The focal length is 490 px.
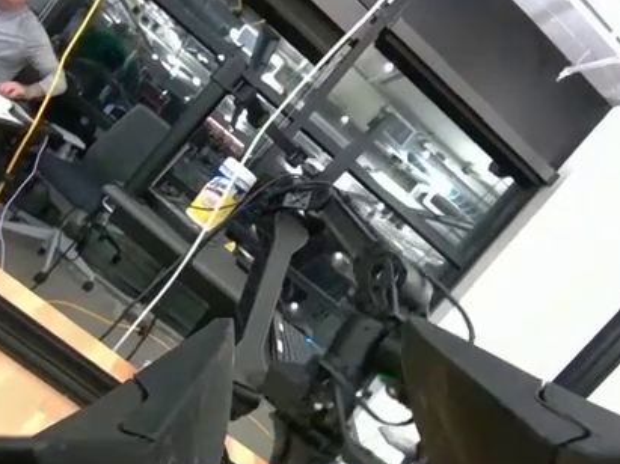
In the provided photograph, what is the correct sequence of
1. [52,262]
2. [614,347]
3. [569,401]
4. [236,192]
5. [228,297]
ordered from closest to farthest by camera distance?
[569,401] → [614,347] → [228,297] → [236,192] → [52,262]

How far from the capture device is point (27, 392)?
521 millimetres

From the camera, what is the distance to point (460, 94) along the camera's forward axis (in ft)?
10.14

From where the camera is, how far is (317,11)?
3.02 metres

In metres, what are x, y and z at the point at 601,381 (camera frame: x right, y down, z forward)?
(0.358, 0.187, 0.631)

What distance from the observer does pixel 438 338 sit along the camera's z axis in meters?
0.09

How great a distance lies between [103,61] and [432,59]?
80.38 inches

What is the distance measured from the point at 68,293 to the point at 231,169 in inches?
65.81

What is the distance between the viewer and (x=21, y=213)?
271.1 centimetres

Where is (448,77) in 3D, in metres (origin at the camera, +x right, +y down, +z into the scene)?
(0.828, -0.933, 3.082)

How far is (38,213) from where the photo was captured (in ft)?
9.05

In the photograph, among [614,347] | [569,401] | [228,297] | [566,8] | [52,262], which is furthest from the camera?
[566,8]

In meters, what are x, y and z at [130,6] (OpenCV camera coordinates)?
(-1.134, -1.419, 3.013)

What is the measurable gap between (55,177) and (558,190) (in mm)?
3040

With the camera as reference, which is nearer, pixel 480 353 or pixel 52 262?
pixel 480 353

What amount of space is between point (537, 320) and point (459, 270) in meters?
0.61

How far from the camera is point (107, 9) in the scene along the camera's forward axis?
2.99 metres

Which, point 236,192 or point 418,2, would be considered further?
point 418,2

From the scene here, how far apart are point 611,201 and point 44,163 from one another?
10.649 feet

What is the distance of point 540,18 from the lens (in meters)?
3.15

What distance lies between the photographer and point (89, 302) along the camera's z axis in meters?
2.61

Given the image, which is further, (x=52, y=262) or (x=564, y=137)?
(x=564, y=137)

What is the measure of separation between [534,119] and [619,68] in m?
0.49
